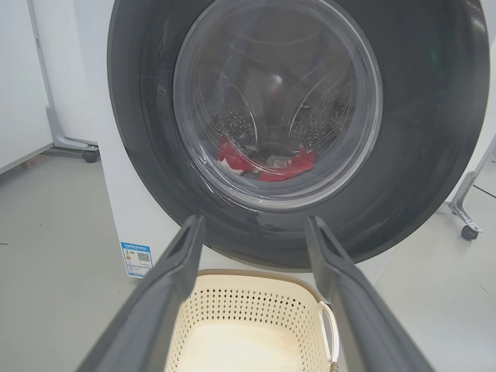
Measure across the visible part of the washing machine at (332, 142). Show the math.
Actual size ≈ 52.2 cm
Edge pixels: (98, 142), (475, 142)
Size in the image = 475 - 98 = 377 px
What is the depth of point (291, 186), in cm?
45.0
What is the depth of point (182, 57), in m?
0.360
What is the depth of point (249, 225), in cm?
40.8
